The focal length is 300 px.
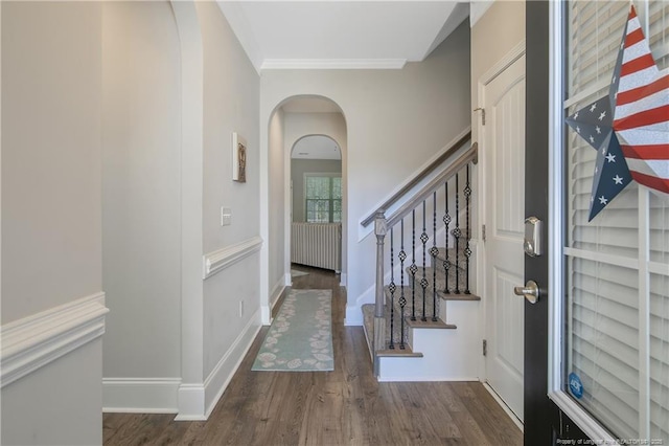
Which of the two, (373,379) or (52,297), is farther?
(373,379)

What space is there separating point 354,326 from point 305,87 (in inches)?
100

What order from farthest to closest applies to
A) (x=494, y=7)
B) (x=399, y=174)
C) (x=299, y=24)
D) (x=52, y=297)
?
(x=399, y=174)
(x=299, y=24)
(x=494, y=7)
(x=52, y=297)

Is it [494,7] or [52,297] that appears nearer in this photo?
[52,297]

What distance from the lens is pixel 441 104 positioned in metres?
3.23

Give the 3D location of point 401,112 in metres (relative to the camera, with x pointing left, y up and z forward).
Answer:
(-0.71, 1.17, 3.22)

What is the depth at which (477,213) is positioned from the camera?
2.14 meters

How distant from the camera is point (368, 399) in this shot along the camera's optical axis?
75.4 inches

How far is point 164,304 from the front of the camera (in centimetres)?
181

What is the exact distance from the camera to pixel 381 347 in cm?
219

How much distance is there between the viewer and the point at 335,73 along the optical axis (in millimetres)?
3186

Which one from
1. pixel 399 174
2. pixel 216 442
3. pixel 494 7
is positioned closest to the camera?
pixel 216 442

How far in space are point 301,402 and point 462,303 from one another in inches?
49.4

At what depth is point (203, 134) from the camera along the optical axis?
1.76 meters

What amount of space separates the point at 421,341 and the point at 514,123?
4.99 ft

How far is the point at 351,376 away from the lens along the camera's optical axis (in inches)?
86.0

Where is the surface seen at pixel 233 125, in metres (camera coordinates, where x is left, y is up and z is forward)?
(0.77, 0.75, 2.33)

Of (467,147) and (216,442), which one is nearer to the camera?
(216,442)

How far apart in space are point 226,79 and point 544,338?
2.32m

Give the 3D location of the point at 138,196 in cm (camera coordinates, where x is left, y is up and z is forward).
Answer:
(115, 16, 179)

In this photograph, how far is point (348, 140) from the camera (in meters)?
3.22

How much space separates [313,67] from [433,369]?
2978 millimetres

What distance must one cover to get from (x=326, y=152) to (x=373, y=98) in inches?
203
